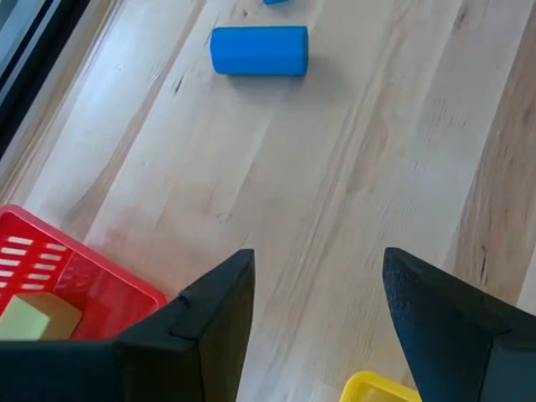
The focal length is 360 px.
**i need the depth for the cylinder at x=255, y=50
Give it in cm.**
It's roughly 23.3 cm from the lens.

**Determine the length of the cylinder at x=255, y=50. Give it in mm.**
Probably 64 mm.

